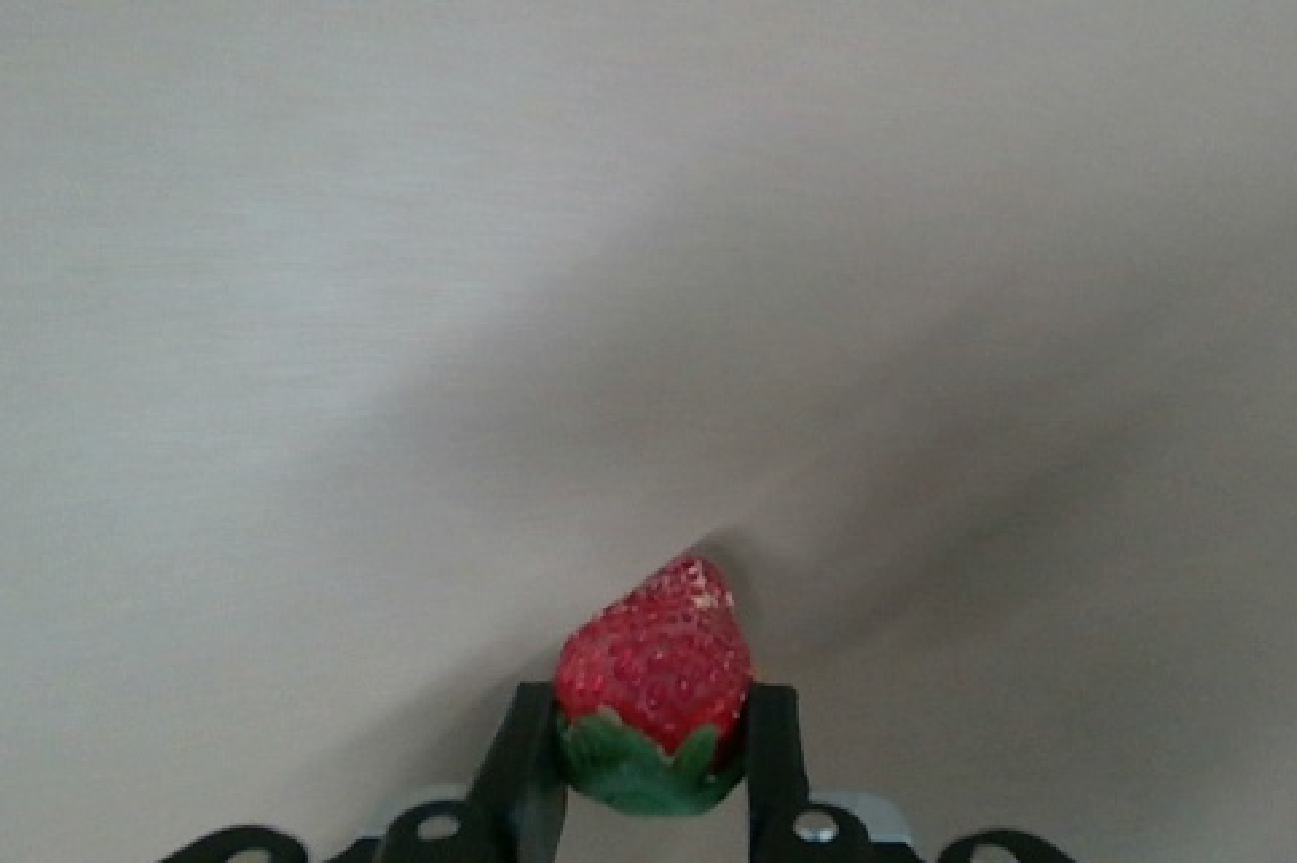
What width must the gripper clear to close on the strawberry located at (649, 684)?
Side to side, the width of the strawberry located at (649, 684) is about 29 mm.
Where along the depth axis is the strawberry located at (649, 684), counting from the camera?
Seen from the camera, the strawberry located at (649, 684) lies at a depth of 147 mm.
